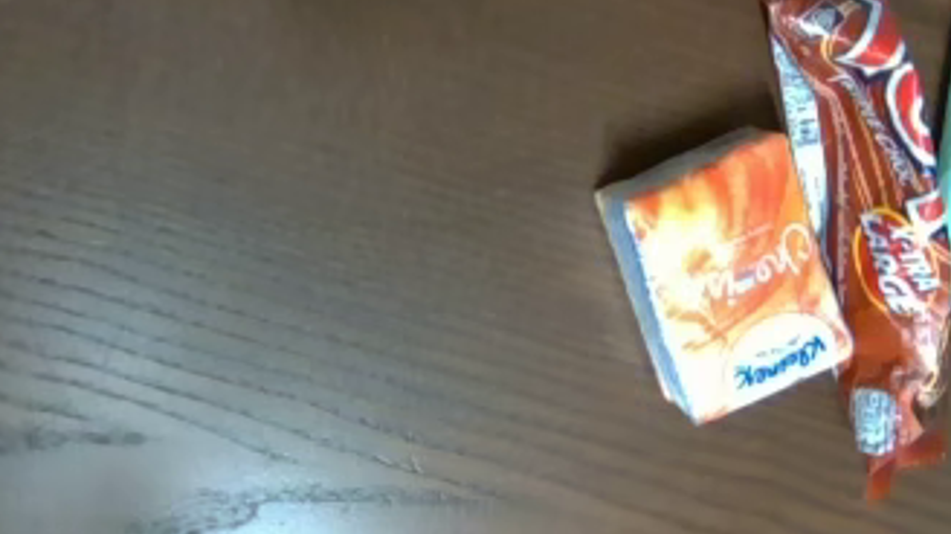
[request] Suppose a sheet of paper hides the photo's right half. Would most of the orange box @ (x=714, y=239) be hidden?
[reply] yes
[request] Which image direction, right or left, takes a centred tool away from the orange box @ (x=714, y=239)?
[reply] left
